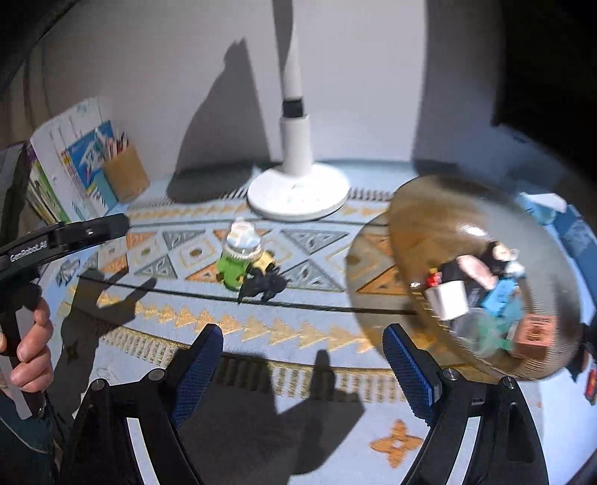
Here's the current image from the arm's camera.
Distance of the spot at (x=138, y=391) from the lens?
Around 56 mm.

What distance separates the patterned mat at (x=261, y=328) from the camera?
Around 209 mm.

Tell me how far into the scene the spot at (x=218, y=97) sits, measured from the camera.
Around 320 mm.

Which of the spot at (x=261, y=131) or the spot at (x=329, y=419) is the shorter distance from the camera?
The spot at (x=329, y=419).

